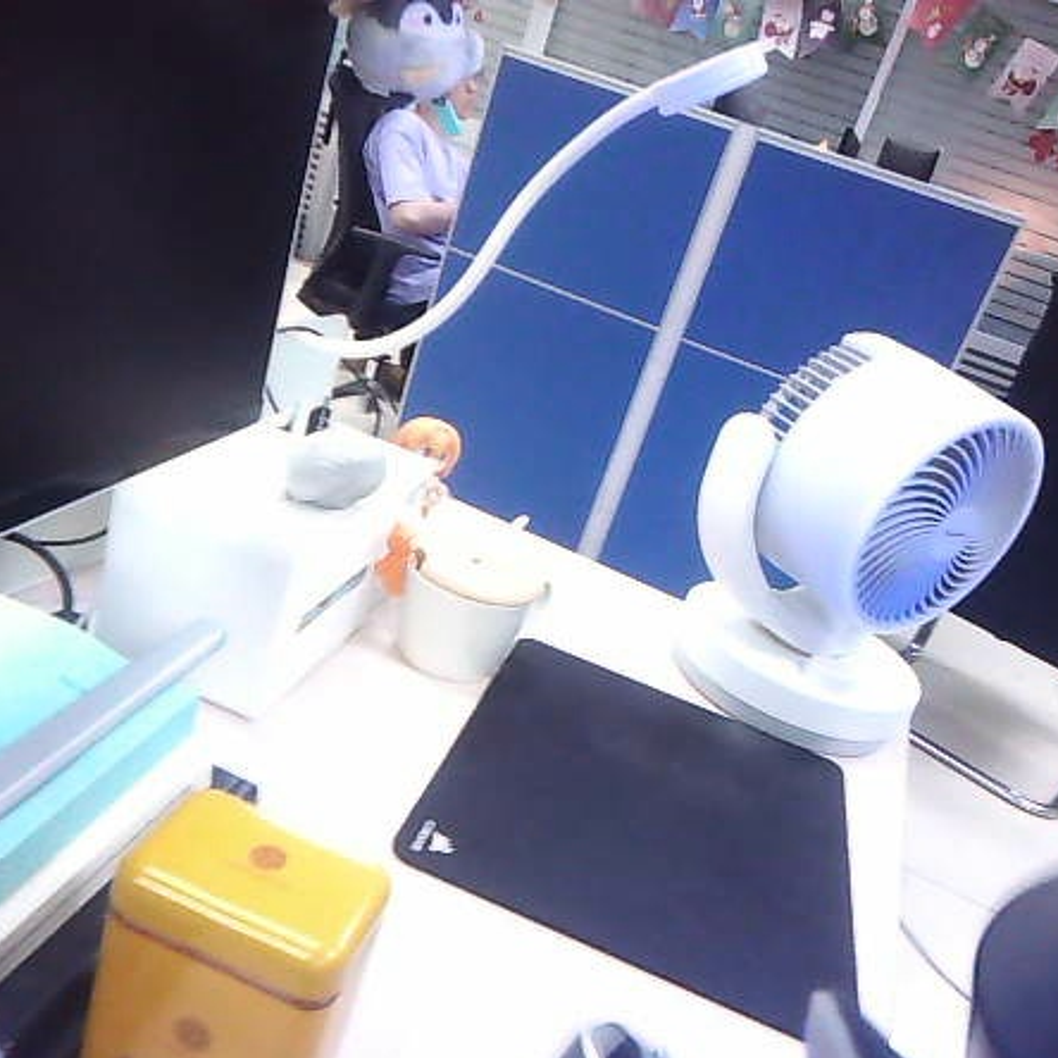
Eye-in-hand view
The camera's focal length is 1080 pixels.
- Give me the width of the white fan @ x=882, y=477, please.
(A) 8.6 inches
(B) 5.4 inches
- (A)
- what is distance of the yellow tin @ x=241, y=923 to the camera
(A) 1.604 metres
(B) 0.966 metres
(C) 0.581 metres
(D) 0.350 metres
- (D)
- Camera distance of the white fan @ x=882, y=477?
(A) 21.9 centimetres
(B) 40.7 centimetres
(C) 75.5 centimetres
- (C)
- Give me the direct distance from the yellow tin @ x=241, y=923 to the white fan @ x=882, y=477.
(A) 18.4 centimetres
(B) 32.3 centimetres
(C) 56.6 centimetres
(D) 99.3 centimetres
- (C)
